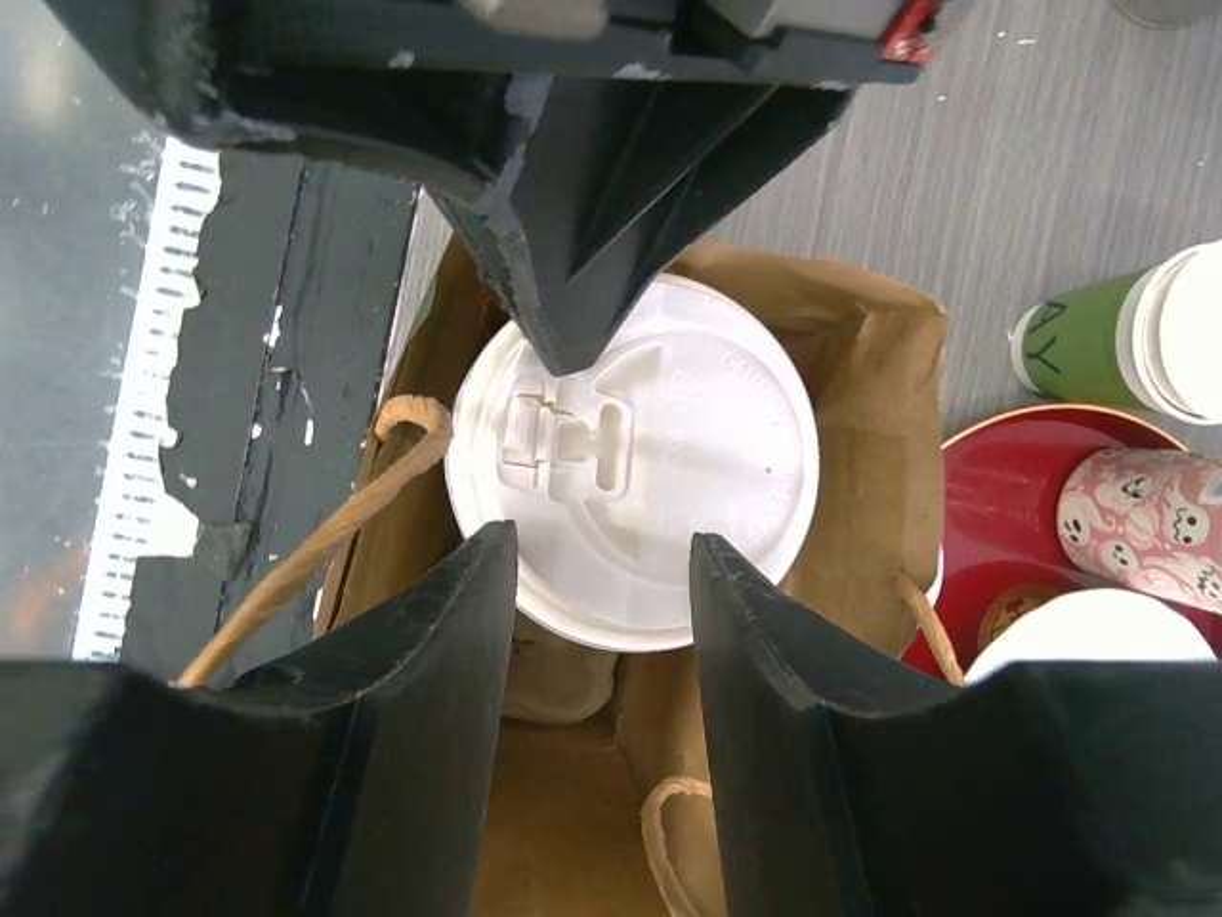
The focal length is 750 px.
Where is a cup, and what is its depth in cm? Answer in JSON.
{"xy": [1138, 511], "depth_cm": 41.2}
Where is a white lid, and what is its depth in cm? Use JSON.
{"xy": [680, 438], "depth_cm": 17.2}
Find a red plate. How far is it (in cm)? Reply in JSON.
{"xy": [1012, 463], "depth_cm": 47.1}
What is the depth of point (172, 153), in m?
0.383
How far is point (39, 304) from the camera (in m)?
0.380
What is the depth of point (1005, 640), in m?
0.432
